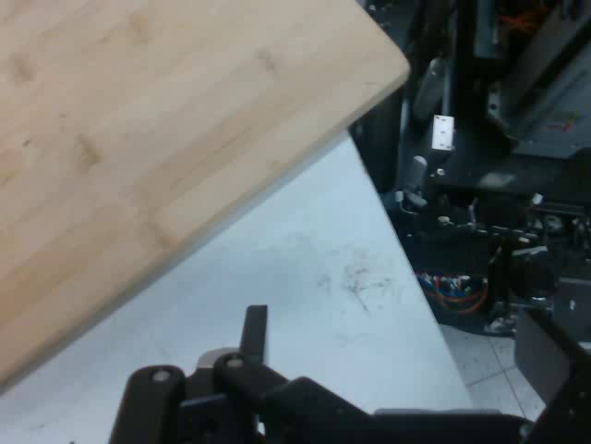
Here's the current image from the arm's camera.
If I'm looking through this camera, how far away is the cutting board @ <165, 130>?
13.2 inches

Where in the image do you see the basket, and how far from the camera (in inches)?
basket not visible

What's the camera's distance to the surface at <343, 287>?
12.8 inches

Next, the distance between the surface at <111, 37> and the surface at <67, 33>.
1.2 inches

